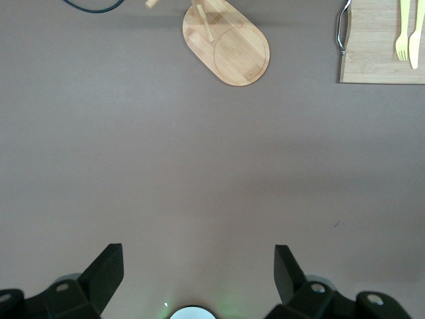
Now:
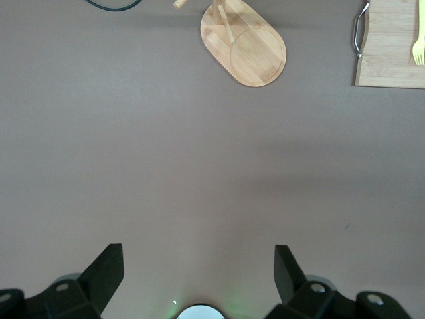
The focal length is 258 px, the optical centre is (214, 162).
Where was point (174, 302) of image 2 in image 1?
[166, 304]
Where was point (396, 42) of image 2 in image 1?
[379, 38]
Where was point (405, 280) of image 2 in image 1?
[396, 277]
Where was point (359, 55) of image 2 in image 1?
[343, 52]
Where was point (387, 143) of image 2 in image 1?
[374, 140]
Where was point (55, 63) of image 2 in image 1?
[38, 66]
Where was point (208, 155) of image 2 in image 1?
[195, 156]
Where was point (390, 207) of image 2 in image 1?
[379, 204]
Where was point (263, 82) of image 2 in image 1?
[248, 81]
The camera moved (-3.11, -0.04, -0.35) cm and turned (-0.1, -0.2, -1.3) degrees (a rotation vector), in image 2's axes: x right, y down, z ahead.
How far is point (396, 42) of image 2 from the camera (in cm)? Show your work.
Same point in image 1: (379, 38)
Lens distortion: small
With the camera's turn undone = (379, 38) rotated by (0.1, 0.2, 1.3) degrees = (383, 41)
Disparity in x = 383 − 396 = -13 px
Pixels from centre = 383 − 214 = 169 px
Depth = (focal length × move right − pixels from centre × move ahead) ÷ disparity = (258 × (-3.11) − 169 × (-0.35)) ÷ (-13) = (-802.38 − (-59.15)) ÷ (-13) = -743.23 ÷ (-13) = 57.2 cm
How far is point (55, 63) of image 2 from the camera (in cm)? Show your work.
Same point in image 1: (38, 66)
Lens distortion: small
With the camera's turn undone = (38, 66) rotated by (0.1, 0.2, 1.3) degrees = (41, 62)
Disparity in x = 41 − 55 = -14 px
Pixels from centre = 41 − 214 = -173 px
Depth = (focal length × move right − pixels from centre × move ahead) ÷ disparity = (258 × (-3.11) − (-173) × (-0.35)) ÷ (-14) = (-802.38 − 60.55) ÷ (-14) = -862.93 ÷ (-14) = 61.6 cm
